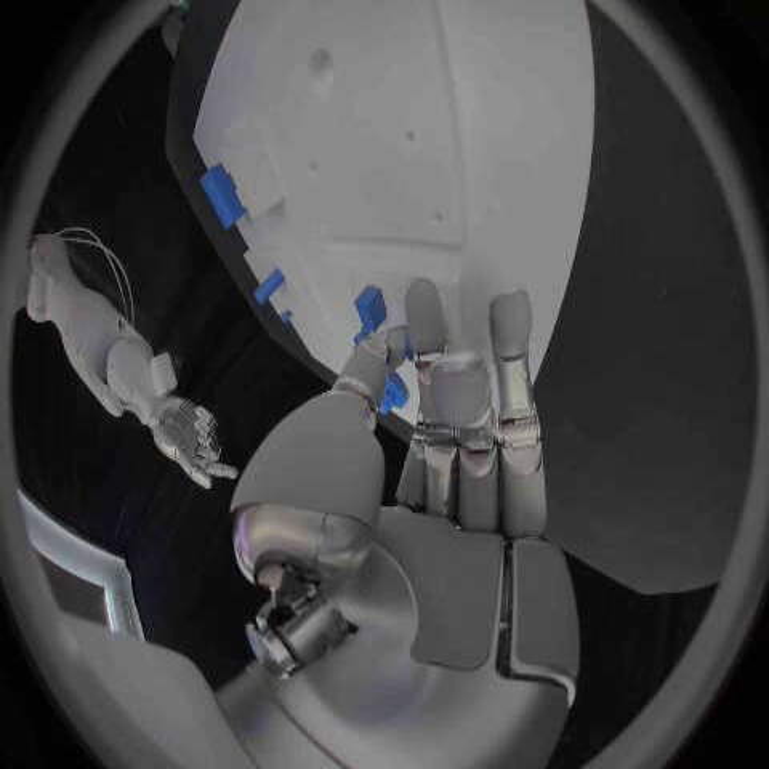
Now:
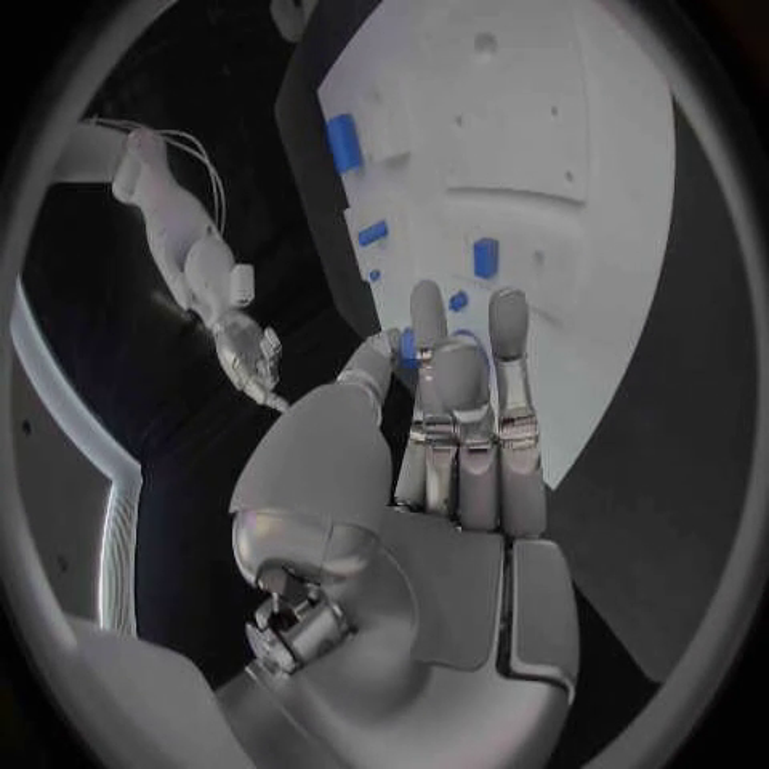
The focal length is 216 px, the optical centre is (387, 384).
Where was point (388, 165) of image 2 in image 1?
[268, 213]
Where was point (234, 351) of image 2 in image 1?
[173, 443]
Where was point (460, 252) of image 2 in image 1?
[353, 298]
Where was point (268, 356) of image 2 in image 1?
[204, 433]
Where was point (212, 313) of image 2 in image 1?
[144, 411]
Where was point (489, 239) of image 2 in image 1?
[373, 287]
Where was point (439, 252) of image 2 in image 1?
[335, 297]
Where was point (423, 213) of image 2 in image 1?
[312, 261]
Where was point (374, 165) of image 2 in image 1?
[255, 214]
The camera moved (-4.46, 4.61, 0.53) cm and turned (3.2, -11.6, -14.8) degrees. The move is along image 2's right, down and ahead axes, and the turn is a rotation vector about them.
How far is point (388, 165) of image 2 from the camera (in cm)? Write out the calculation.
Match in image 1: (268, 213)
Lens distortion: too large to triangulate
Estimated depth ≈ 19.1 cm
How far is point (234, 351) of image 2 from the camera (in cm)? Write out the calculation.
Match in image 1: (173, 443)
Lens distortion: too large to triangulate
Estimated depth ≈ 24.9 cm
